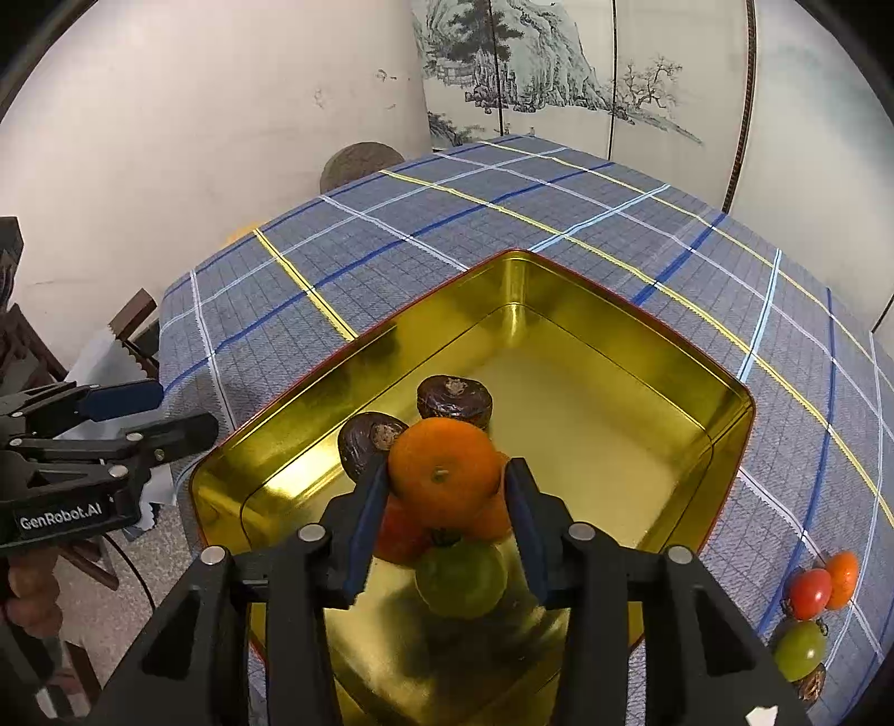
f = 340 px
- Does the green fruit seen at (461, 581) fall short of being as close to the camera as the brown fruit seen at (448, 396)?
- no
- Using screen coordinates where y increases downward, is the dy needed to move a cursor from the green fruit seen at (461, 581) to the orange fruit seen at (445, 464) negative or positive?
- negative
- Which wording, closer to or farther from, turns 'the brown fruit seen at (448, 396) is ___ the lens than the orange fruit seen at (445, 464)' into a correct statement?
- farther from
